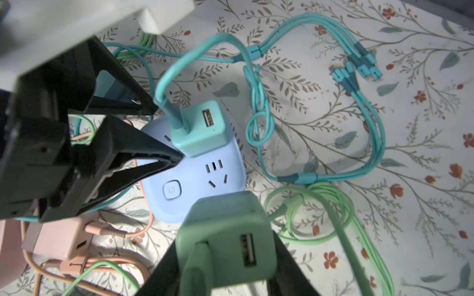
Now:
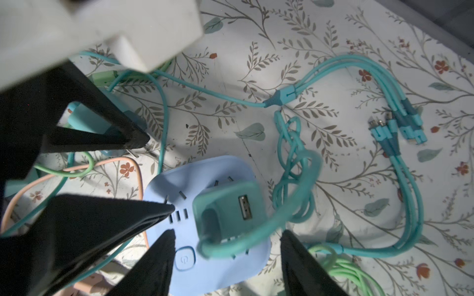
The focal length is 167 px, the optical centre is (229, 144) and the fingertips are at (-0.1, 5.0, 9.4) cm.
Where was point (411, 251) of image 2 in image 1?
[383, 174]
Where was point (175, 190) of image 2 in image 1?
[161, 134]
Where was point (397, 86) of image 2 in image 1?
[349, 34]
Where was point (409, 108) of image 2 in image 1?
[362, 50]
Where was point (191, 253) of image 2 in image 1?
[177, 185]
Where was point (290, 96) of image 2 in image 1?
[255, 53]
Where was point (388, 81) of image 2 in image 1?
[340, 31]
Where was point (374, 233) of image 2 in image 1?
[347, 162]
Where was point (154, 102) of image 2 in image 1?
[141, 77]
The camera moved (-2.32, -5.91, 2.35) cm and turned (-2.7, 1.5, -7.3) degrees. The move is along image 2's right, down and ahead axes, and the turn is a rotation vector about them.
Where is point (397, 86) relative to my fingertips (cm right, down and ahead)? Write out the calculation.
Match in image 1: (349, 34)
Lens distortion: small, but non-square pixels can throw off triangulation
Depth by eye ~ 17.7 cm
Right of the camera ~ 18.0 cm
Down from the camera ~ -5.7 cm
Offset = (right, down, depth) - fingertips = (18.0, -5.7, 17.7) - (-0.1, 5.0, 9.4) = (18.1, -10.7, 8.3) cm
Between the fingers? no
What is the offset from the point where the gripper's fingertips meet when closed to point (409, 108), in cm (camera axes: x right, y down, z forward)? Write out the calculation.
Match in image 1: (362, 50)
Lens distortion: small, but non-square pixels can throw off triangulation
Depth by eye ~ 17.7 cm
Right of the camera ~ 19.3 cm
Down from the camera ~ -3.5 cm
Offset = (right, down, depth) - fingertips = (19.3, -3.5, 17.7) - (-0.1, 5.0, 9.4) = (19.4, -8.5, 8.3) cm
Between the fingers? no
